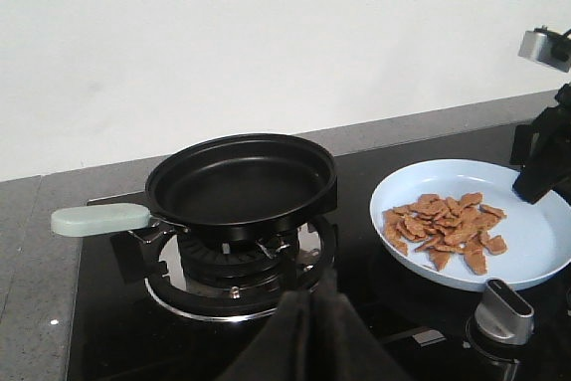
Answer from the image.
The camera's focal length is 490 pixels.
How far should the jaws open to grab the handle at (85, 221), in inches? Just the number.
0.8
